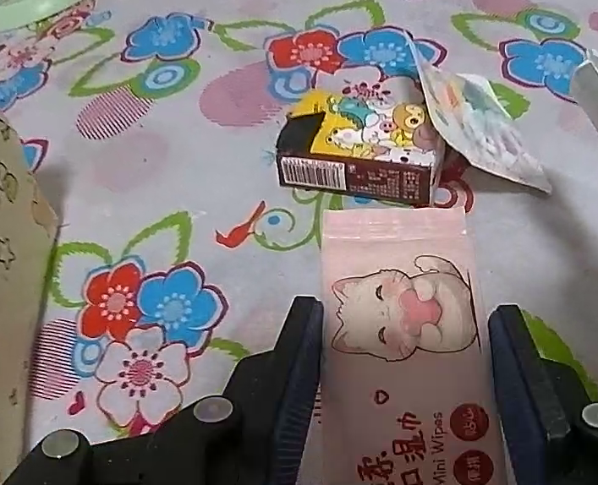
**Question:** Of the small printed carton at (x=363, y=148) and point (x=375, y=79), which lies nearer to the camera?
**Answer:** The small printed carton at (x=363, y=148)

**Question:** At what distance from the camera does point (x=288, y=160) appear?
**Answer:** 23.5 cm

**Question:** Can you tell how much farther the camera is from point (x=321, y=206) than from point (x=114, y=362)?
**Answer:** 4.1 cm

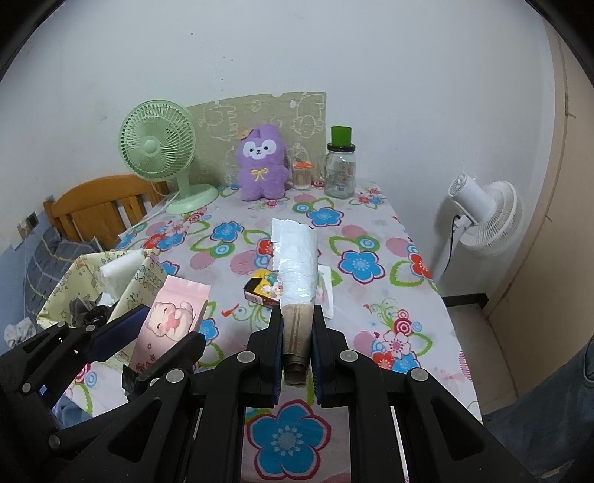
**Question:** Of the small colourful box at (x=262, y=292) and point (x=187, y=219), which lies nearer to the camera?
**Answer:** The small colourful box at (x=262, y=292)

**Question:** At what distance from the camera does point (x=418, y=366) appear?
**Answer:** 22.8 cm

**Question:** Can you tell how much farther the camera is from point (x=382, y=155) than from point (x=264, y=95)?
**Answer:** 9.7 cm

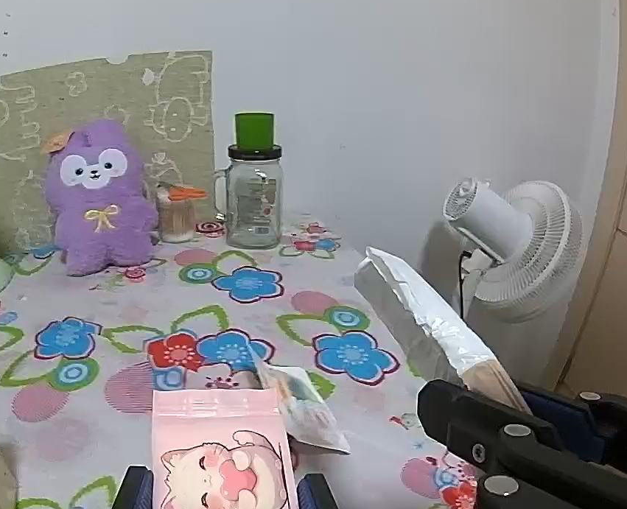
**Question:** Of the purple plush toy at (x=99, y=204) and point (x=312, y=186), which lies nearer to the camera?
**Answer:** The purple plush toy at (x=99, y=204)

**Question:** At what distance from the camera does the flat packet at (x=309, y=403) appear?
**Answer:** 34.2 cm

**Question:** Can you tell how much farther the camera is from the white floor fan at (x=519, y=248) than from the small container at (x=177, y=211)?
**Answer:** 16.1 cm

